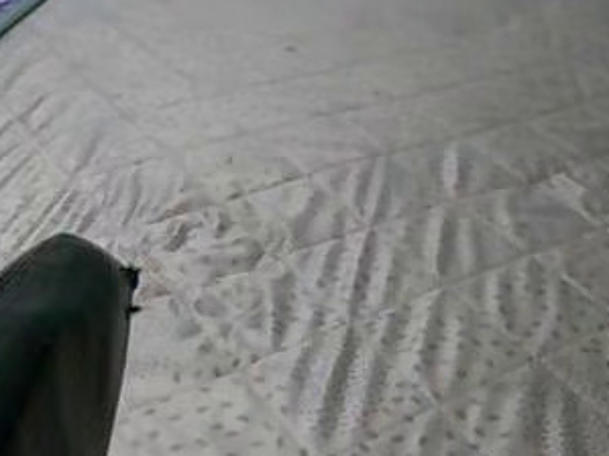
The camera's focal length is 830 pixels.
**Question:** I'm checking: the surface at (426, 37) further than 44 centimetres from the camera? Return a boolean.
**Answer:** True

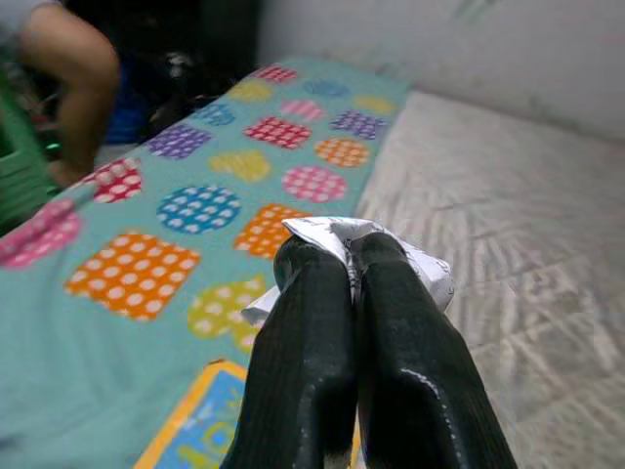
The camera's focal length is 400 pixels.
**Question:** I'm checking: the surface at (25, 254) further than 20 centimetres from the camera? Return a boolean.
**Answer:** True

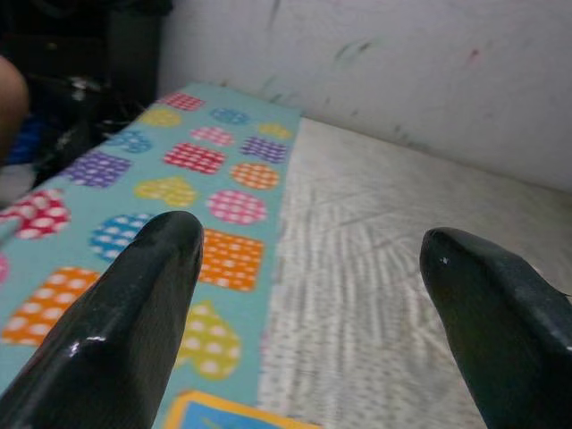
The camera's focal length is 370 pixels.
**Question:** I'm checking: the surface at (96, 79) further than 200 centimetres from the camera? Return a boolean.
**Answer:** False

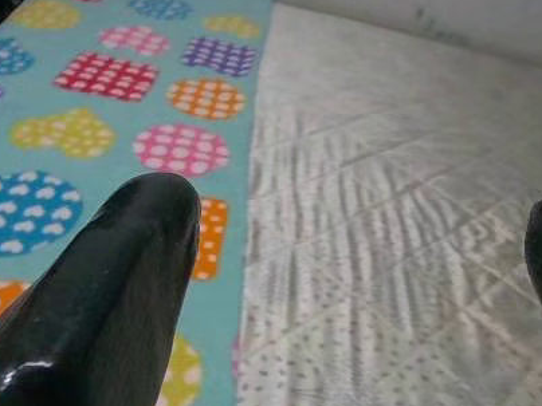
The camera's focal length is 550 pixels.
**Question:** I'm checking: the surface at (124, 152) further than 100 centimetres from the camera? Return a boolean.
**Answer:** False

